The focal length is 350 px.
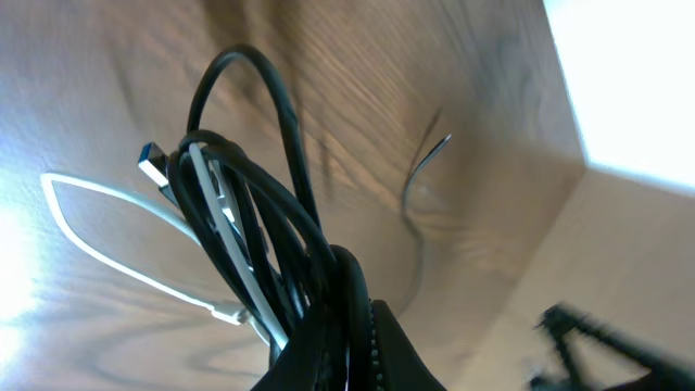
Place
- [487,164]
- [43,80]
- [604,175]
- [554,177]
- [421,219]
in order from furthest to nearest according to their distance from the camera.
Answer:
[604,175], [554,177], [487,164], [421,219], [43,80]

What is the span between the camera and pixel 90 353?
0.276 m

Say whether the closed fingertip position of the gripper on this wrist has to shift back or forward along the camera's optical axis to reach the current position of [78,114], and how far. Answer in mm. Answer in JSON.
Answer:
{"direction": "forward", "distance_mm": 120}

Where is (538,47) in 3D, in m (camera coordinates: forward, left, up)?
(0.506, -0.272, 0.215)

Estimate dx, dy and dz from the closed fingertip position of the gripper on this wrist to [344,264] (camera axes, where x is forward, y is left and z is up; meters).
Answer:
(0.001, 0.000, 0.015)

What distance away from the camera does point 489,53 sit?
1.452 feet

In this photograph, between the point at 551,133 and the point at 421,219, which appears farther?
the point at 551,133

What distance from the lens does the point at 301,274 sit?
4.03 inches

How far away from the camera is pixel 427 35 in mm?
366

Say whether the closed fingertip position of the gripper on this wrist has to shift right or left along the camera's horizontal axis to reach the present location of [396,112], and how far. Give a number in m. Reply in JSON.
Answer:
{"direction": "right", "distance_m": 0.052}

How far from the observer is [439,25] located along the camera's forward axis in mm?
371

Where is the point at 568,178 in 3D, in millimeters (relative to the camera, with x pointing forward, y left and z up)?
(794, -495, 39)

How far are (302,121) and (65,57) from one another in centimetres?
16.7

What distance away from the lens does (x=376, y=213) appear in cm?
42.4

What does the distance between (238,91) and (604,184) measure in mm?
865

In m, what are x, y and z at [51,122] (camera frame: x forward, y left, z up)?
(0.208, 0.178, 0.044)

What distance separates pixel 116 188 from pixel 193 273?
10.0 cm

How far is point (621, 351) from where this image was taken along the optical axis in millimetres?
188

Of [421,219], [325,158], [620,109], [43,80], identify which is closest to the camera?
[43,80]

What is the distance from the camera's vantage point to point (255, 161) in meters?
0.302

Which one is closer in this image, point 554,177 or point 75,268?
point 75,268

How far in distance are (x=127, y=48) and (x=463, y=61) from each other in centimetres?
34.5

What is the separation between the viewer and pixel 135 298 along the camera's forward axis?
281 mm

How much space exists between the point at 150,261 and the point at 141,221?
0.037 meters

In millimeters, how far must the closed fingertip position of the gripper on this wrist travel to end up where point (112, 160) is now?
219

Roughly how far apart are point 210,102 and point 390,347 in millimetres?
242

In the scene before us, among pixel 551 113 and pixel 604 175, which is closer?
pixel 551 113
